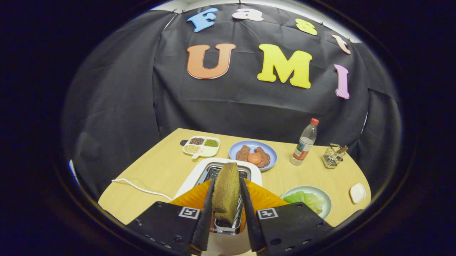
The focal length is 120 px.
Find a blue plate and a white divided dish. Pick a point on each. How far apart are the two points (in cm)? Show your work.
Blue plate: pixel (252, 144), depth ≈ 55.7 cm
White divided dish: pixel (206, 151), depth ≈ 48.3 cm
Offset in the image plane ≈ 21.1 cm
Depth offset = 55.7 - 48.3 = 7.4 cm
Distance = sqrt(offset in the image plane^2 + depth offset^2) = sqrt(21.1^2 + 7.4^2) = 22.4 cm
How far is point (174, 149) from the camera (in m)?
0.48
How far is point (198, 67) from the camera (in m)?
0.62
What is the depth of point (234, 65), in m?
0.61
